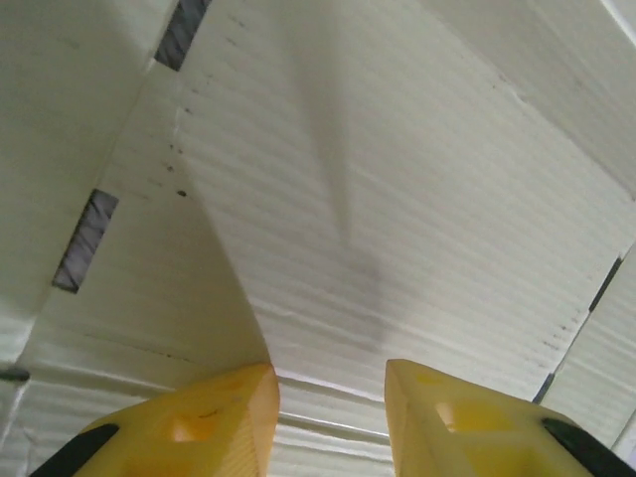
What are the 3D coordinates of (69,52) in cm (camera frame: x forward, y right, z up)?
(6.4, -4.2, 3.1)

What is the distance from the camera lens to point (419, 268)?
4.05 inches

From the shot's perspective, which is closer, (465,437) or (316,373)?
(465,437)

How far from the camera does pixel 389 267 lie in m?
0.098

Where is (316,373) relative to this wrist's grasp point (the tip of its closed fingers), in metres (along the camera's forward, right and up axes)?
(0.004, -0.003, 0.001)

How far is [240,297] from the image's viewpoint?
85 mm

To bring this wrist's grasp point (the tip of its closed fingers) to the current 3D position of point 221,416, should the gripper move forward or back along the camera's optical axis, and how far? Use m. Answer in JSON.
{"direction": "back", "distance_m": 0.026}

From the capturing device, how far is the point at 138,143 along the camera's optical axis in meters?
0.070

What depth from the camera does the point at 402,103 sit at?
0.090m

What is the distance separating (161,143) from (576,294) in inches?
5.35

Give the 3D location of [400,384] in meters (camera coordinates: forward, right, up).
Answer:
(0.078, 0.016, -0.029)

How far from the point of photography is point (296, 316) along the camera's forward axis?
0.299 ft

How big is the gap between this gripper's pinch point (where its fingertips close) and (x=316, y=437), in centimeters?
2.0

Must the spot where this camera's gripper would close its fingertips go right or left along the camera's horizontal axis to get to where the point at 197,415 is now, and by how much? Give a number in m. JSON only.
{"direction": "left", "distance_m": 0.025}

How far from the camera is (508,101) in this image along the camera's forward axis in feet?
0.335

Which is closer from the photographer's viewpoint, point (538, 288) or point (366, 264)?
point (366, 264)

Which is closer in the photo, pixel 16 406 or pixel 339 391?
pixel 16 406

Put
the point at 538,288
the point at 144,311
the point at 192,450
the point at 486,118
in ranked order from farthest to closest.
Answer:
the point at 538,288
the point at 486,118
the point at 144,311
the point at 192,450

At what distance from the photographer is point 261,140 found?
7.9 cm

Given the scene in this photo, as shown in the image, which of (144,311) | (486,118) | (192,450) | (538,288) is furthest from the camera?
(538,288)

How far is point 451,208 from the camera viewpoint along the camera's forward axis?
103 millimetres

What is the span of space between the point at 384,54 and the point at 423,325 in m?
0.070

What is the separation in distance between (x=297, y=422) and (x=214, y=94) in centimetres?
8.0

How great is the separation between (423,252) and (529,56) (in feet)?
0.194

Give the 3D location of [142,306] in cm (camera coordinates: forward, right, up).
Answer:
(7.8, -3.6, -1.4)
